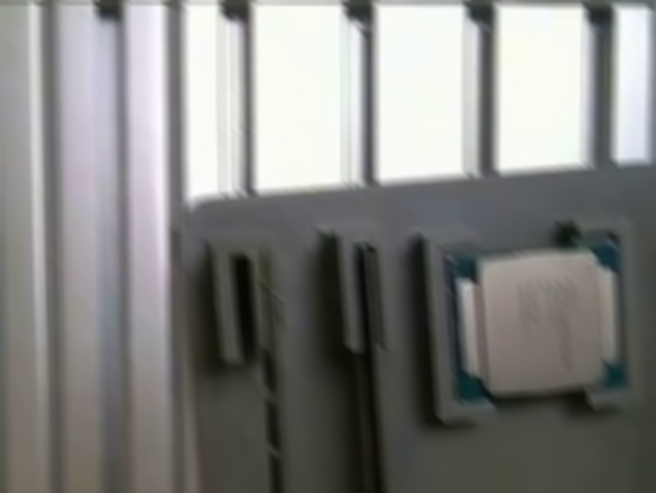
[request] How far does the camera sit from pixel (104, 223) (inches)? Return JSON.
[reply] {"value_in": 10.0}
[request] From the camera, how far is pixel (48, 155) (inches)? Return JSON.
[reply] {"value_in": 9.9}
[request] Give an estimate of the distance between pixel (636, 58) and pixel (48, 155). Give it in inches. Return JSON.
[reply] {"value_in": 7.7}
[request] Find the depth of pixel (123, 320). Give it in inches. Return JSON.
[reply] {"value_in": 9.9}
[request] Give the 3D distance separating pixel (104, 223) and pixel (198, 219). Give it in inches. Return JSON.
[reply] {"value_in": 1.2}
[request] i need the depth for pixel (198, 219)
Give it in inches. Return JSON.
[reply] {"value_in": 9.9}
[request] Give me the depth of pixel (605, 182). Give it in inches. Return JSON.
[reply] {"value_in": 10.8}
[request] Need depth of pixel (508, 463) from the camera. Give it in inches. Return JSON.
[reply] {"value_in": 10.3}
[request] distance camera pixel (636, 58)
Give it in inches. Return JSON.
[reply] {"value_in": 11.3}
